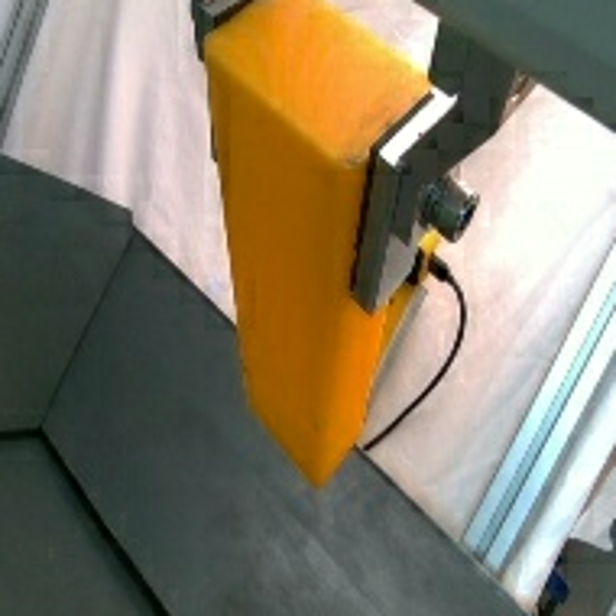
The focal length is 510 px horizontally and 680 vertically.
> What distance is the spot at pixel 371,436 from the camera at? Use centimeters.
approx. 59.6 cm
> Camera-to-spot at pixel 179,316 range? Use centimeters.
approx. 55.7 cm
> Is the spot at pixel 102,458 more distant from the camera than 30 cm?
yes
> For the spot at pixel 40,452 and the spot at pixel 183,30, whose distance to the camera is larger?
the spot at pixel 183,30
